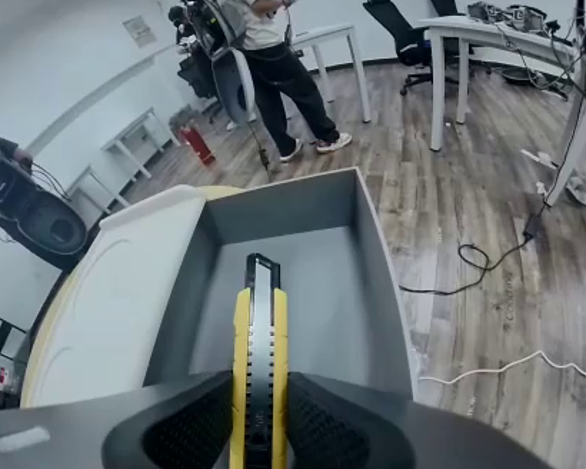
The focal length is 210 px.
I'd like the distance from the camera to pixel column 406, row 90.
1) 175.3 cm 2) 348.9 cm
1) 175.3 cm
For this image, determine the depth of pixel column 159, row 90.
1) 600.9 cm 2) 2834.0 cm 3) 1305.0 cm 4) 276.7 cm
4) 276.7 cm
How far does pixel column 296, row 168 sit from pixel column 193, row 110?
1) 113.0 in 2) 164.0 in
1) 113.0 in
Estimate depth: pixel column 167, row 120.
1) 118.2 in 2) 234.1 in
1) 118.2 in
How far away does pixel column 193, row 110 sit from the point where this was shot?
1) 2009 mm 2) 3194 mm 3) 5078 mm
2) 3194 mm
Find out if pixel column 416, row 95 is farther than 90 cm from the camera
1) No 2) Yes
2) Yes
